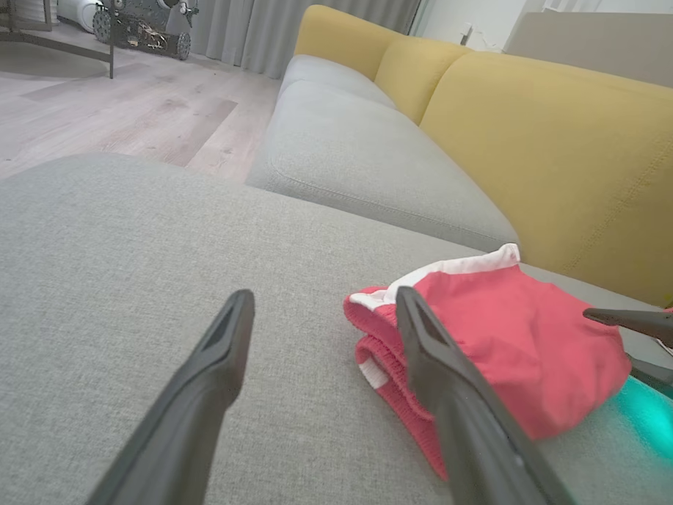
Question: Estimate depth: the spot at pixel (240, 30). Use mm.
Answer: approximately 3249 mm

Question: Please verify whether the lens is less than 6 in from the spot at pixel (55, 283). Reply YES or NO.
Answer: NO

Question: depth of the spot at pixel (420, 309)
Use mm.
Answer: approximately 95 mm

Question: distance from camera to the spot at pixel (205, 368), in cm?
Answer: approximately 7.4 cm

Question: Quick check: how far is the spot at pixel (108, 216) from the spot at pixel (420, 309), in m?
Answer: approximately 0.308 m

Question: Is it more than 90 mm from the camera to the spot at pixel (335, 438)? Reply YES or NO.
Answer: YES

